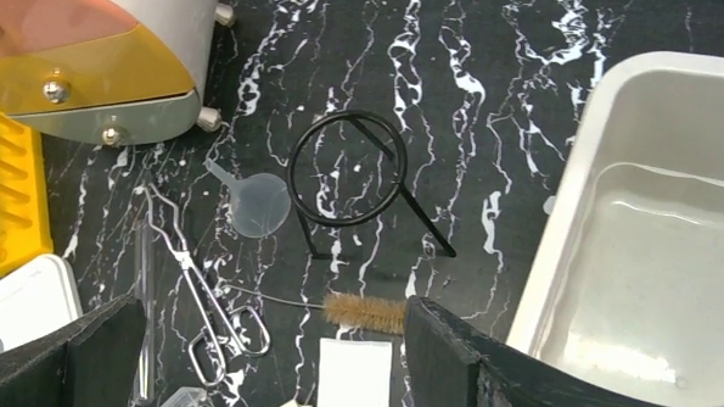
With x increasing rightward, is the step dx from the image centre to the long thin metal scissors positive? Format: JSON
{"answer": "no"}
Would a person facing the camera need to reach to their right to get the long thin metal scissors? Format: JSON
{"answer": "yes"}
